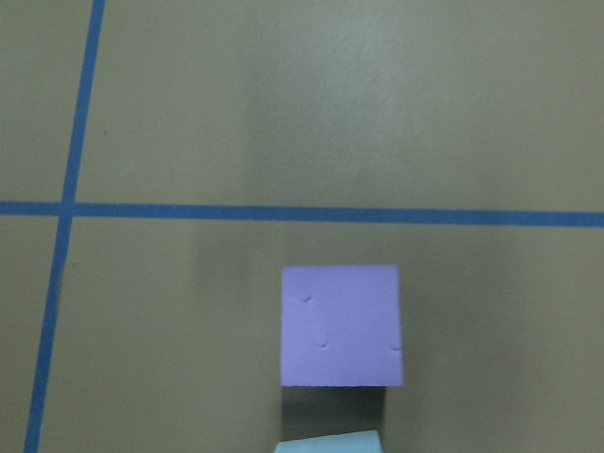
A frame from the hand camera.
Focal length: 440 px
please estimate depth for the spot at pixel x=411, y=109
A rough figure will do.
approximately 31 centimeters
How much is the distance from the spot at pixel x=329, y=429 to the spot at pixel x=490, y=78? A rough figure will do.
approximately 26 centimeters
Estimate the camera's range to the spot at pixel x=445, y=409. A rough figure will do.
approximately 27 centimeters
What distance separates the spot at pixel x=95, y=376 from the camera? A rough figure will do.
approximately 29 centimeters
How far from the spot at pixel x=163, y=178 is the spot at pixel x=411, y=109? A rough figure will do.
approximately 18 centimeters
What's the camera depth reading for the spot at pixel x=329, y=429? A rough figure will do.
approximately 27 centimeters
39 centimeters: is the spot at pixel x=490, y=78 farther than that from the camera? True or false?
false
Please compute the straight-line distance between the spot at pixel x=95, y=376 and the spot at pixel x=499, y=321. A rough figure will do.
approximately 27 centimeters
